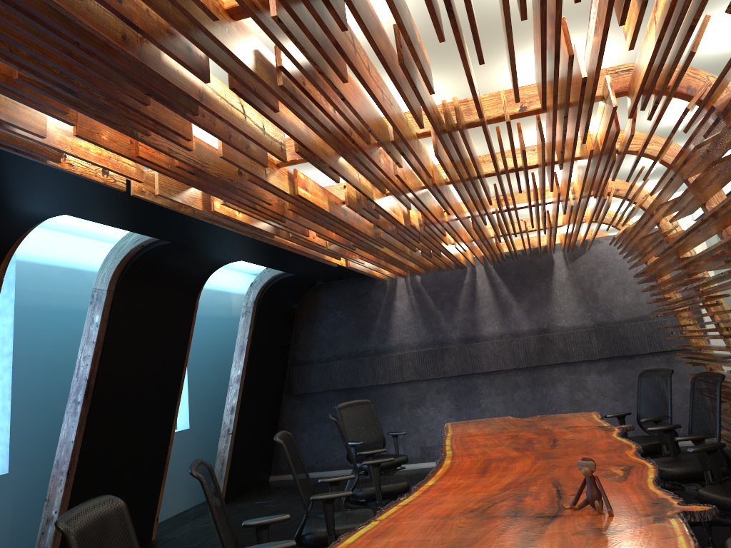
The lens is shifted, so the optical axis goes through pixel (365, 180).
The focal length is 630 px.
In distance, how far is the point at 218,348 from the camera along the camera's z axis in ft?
34.2

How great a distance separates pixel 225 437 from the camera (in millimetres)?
8910

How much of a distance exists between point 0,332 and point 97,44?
5404 millimetres

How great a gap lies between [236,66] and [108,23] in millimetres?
569

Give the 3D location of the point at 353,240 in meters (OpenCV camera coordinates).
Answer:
(-0.13, 0.64, 6.68)

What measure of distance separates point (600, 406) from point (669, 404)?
10.6ft

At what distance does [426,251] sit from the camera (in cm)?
814

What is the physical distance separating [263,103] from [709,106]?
8.61 ft

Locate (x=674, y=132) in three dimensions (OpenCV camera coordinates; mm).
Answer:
(1982, -307, 4019)

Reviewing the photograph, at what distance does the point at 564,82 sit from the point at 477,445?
3.72 meters

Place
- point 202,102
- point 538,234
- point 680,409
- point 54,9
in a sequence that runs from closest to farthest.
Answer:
point 54,9 < point 202,102 < point 538,234 < point 680,409

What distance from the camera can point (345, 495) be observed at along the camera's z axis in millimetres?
4327

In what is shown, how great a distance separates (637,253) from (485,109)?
419 centimetres

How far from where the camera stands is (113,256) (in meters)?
6.27

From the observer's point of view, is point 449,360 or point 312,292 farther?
point 312,292

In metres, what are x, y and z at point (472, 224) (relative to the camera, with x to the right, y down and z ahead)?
(1.18, 0.49, 6.86)

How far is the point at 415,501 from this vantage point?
3.77m

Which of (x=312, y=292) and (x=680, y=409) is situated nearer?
(x=680, y=409)

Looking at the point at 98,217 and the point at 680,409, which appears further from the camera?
the point at 680,409

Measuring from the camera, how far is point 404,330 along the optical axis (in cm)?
1023

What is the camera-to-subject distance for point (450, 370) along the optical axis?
986cm

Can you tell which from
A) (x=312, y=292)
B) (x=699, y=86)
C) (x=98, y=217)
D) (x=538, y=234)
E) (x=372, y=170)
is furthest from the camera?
(x=312, y=292)

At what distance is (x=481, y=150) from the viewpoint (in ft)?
20.7
